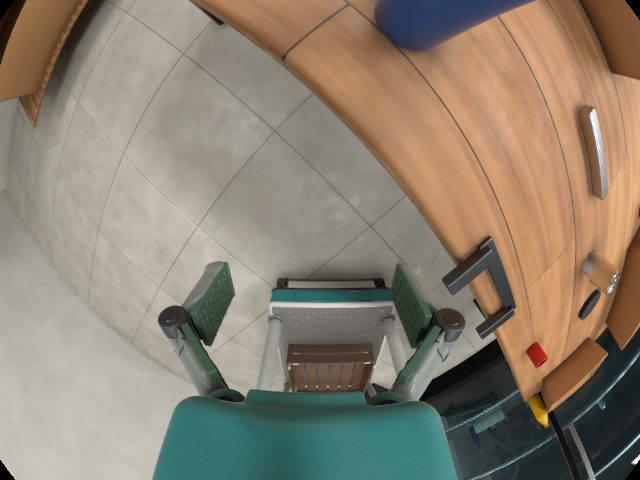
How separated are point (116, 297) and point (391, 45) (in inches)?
84.34

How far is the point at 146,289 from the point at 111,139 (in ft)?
3.238

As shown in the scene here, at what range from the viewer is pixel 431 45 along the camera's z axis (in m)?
0.122

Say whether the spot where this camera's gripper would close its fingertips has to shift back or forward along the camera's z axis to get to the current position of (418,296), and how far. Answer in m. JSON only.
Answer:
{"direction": "back", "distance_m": 0.032}

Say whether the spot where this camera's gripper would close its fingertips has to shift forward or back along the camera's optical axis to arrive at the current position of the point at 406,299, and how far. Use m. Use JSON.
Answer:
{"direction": "back", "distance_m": 0.023}

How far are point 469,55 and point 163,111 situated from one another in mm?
1160

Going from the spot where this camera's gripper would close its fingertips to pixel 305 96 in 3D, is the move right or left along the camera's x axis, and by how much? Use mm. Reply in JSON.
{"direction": "left", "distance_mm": 53}

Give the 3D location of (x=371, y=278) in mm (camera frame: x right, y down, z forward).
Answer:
(273, 204, 1208)

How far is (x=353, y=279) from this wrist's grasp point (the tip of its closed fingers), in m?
1.053

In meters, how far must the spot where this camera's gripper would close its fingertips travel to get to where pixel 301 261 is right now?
1.028

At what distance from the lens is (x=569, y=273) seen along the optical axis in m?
0.262

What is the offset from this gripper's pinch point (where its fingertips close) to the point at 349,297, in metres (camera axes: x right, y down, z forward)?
(0.136, 0.233, 0.881)

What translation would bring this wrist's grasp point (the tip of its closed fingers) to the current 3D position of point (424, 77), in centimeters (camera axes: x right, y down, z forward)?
(9.5, -16.4, 2.0)

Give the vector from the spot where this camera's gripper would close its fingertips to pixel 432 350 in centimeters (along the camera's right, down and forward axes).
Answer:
(4.7, 1.8, -6.1)

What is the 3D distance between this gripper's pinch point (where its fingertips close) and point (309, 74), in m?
0.160

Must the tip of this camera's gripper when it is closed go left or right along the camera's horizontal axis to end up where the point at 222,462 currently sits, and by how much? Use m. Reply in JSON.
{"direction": "left", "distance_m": 0.016}

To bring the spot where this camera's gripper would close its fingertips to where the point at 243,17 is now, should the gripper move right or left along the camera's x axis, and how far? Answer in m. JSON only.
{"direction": "left", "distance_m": 0.061}

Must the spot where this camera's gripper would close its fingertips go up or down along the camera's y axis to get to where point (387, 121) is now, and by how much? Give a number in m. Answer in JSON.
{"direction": "up", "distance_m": 0.123}

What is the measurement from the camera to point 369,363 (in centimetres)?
108.2

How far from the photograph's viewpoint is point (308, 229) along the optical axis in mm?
1076
